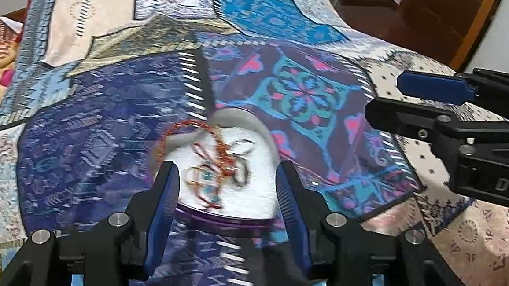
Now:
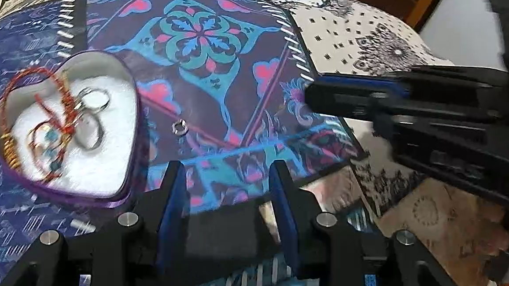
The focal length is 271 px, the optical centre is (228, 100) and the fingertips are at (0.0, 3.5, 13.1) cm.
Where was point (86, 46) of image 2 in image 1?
[213, 99]
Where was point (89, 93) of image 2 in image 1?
[238, 143]
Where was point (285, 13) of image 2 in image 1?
[363, 72]
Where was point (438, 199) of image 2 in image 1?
[478, 222]
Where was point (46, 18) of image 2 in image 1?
[170, 70]
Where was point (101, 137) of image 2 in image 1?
[248, 176]
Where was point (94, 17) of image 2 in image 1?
[216, 73]
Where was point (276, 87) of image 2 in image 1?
[361, 136]
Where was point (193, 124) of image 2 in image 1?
[305, 166]
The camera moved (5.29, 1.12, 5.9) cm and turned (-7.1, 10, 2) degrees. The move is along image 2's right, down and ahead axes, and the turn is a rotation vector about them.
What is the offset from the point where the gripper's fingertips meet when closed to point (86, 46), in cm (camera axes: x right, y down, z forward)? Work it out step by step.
In image 1: (213, 99)
Lens distortion: too large to triangulate
Depth by eye: about 18.9 cm
Right of the camera: about -11.1 cm
Down from the camera: about -4.2 cm
From the fingertips = (right, down, depth) - fingertips = (-11.1, -4.2, 18.9) - (0.0, 3.5, 13.1) = (-11.1, -7.7, 5.8) cm
Between the fingers? no
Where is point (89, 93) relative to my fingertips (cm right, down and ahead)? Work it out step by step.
In image 1: (238, 143)
Lens distortion: too large to triangulate
Depth by eye: about 14.6 cm
Right of the camera: about -8.3 cm
Down from the camera: about -0.4 cm
From the fingertips = (right, down, depth) - fingertips = (-8.3, -0.4, 14.6) - (0.0, 3.5, 13.1) = (-8.3, -3.9, 1.5) cm
Between the fingers? no
